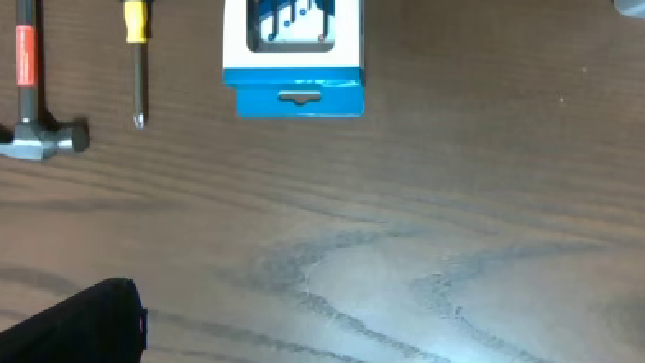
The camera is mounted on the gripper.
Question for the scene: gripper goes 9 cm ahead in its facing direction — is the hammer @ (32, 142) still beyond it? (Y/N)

Y

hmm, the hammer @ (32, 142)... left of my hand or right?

Left for the hammer @ (32, 142).

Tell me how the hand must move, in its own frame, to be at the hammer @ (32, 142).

It's 21.5 cm to the left, 7.2 cm down and 19.9 cm forward in the gripper's frame.

